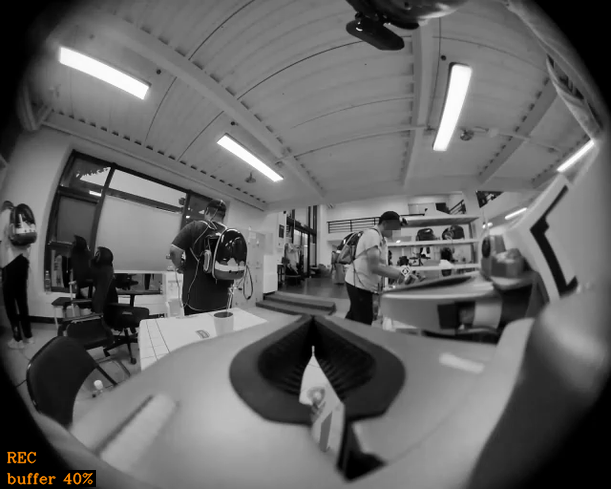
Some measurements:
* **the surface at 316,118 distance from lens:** 1.5 m
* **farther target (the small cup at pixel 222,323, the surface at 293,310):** the surface at 293,310
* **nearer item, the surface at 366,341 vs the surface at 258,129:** the surface at 366,341
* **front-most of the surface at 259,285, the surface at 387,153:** the surface at 387,153
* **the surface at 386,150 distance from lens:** 2.0 m
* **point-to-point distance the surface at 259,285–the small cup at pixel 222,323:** 3.2 m
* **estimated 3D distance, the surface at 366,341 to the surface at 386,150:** 2.8 m
